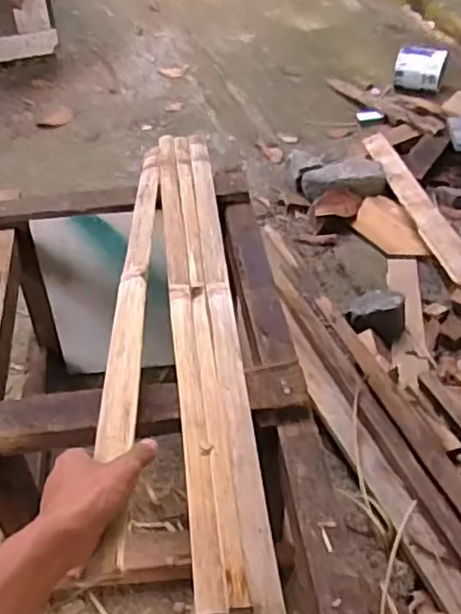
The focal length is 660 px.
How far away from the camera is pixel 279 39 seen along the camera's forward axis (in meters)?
2.341

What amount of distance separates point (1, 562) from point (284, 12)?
2.426 m

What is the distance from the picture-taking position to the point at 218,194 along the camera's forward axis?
104.5cm

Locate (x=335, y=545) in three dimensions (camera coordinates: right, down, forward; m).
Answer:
(0.099, 0.224, 0.606)

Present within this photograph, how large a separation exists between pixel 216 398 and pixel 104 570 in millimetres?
269

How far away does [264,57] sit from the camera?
2.262 meters

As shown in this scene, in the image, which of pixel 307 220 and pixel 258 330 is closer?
pixel 258 330

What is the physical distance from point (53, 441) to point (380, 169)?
3.835ft

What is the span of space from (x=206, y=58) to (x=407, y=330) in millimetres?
1377

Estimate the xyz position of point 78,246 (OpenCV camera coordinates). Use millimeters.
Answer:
(-240, -94, 1044)

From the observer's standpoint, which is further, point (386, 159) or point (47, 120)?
point (47, 120)

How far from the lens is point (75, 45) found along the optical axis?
96.12 inches

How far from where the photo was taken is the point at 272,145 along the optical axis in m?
1.851

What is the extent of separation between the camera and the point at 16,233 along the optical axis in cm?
102.7

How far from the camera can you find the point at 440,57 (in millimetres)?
1926

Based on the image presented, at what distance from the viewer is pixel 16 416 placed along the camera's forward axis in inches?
27.94

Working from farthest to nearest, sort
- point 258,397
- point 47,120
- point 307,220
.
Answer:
point 47,120
point 307,220
point 258,397

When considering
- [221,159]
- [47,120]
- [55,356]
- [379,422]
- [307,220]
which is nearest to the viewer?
[379,422]

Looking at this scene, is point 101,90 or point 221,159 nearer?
point 221,159

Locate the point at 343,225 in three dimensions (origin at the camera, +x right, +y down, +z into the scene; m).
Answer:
(0.257, -0.182, 1.554)

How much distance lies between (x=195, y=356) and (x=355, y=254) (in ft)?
2.664

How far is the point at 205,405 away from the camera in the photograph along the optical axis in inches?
27.70

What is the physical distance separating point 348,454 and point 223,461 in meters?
0.451
